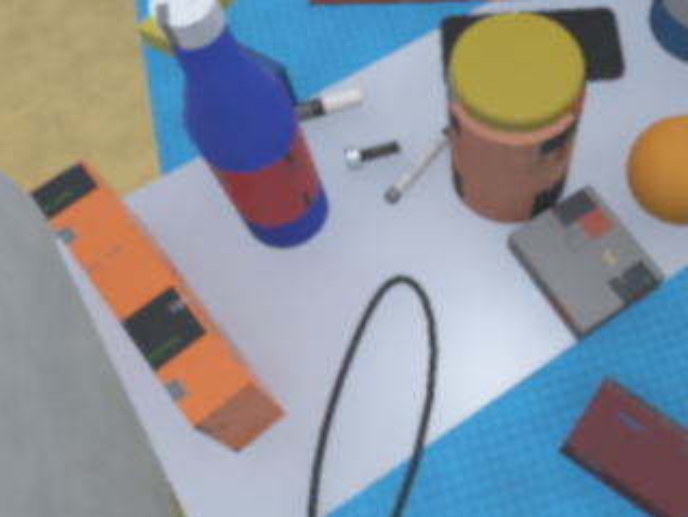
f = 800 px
What's the range from the camera to the point at x=347, y=368? Answer in a sentence.
Answer: I'd say 53.7 cm.
Find out if the point at x=496, y=215 is farther than 100 cm from the camera
True or false?
Answer: False.
Work out which of the jar @ x=513, y=115 and the point at x=215, y=264 is closer to the camera. Answer in a sentence.
Answer: The jar @ x=513, y=115 is nearer.
